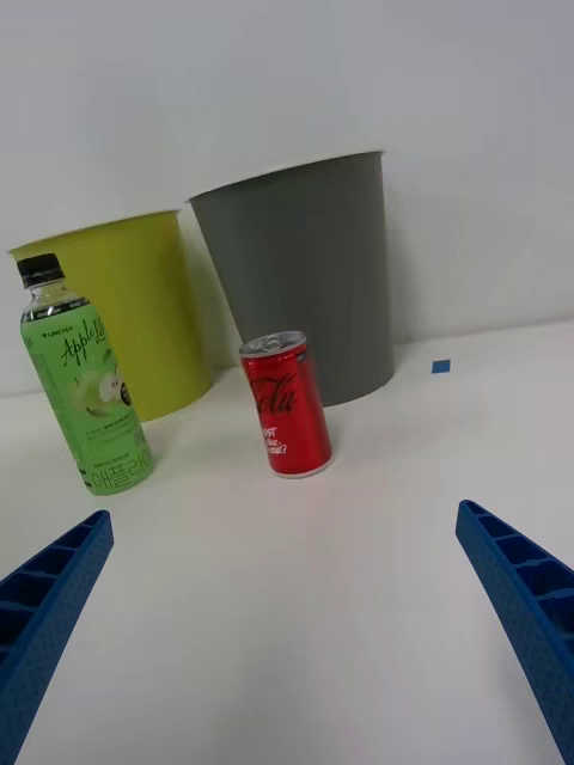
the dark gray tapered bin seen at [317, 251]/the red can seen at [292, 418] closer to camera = the red can
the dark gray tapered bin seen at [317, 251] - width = 163 millimeters
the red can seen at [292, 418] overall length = 113 millimeters
